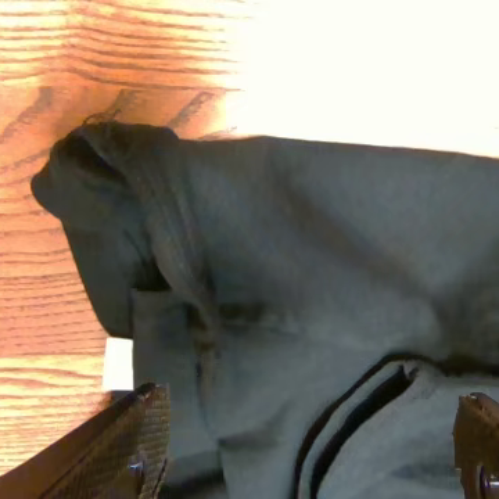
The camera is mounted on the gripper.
Hey, is the dark fabric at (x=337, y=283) within 0.3 meters of your fingertips right now? Answer yes or no. -> Yes.
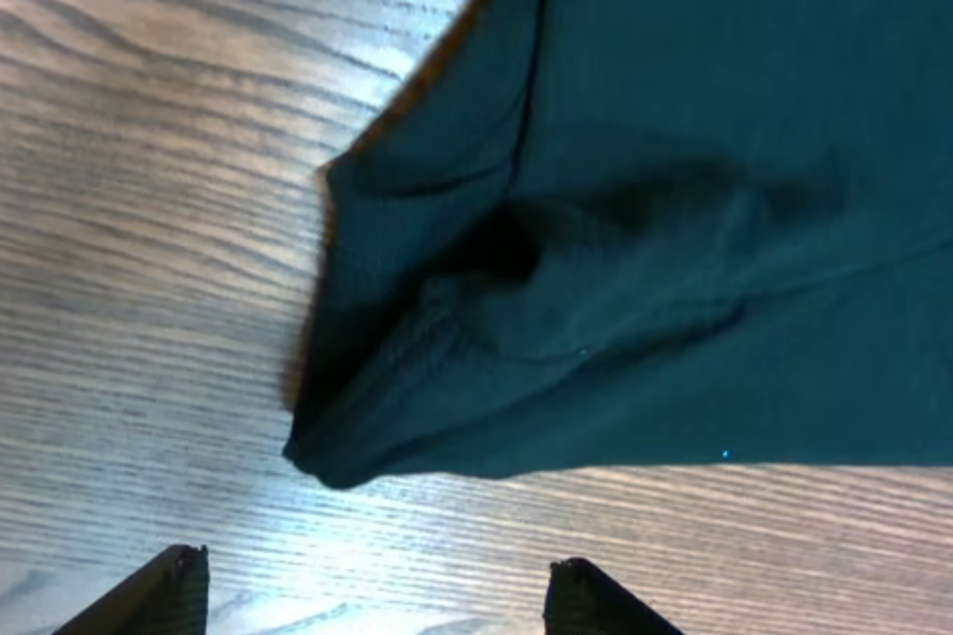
Hey, is the dark fabric at (x=675, y=251) within 0.2 meters of your fingertips right now? Answer yes or no. -> Yes.
